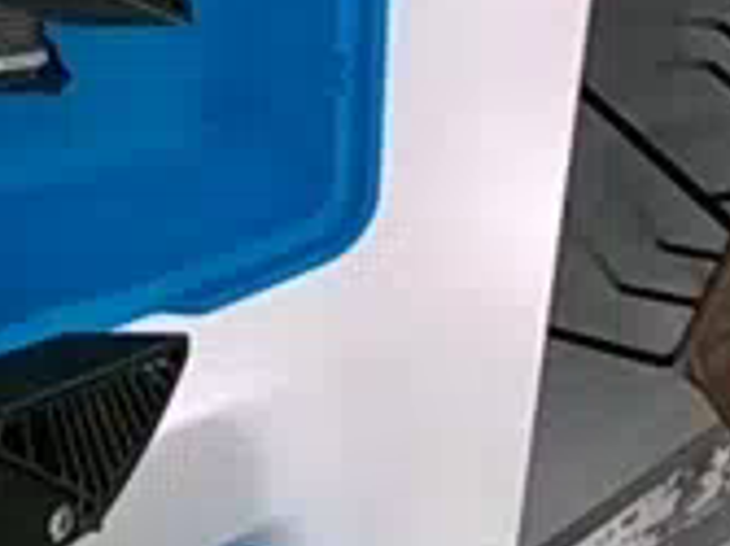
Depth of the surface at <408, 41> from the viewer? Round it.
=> 0.42 meters from the camera.
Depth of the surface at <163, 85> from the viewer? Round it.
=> 0.36 meters from the camera.
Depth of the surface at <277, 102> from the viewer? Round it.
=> 0.35 meters from the camera.
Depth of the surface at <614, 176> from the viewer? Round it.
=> 1.92 meters from the camera.
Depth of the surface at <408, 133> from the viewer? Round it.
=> 0.45 meters from the camera.
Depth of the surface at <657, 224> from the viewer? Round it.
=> 2.11 meters from the camera.
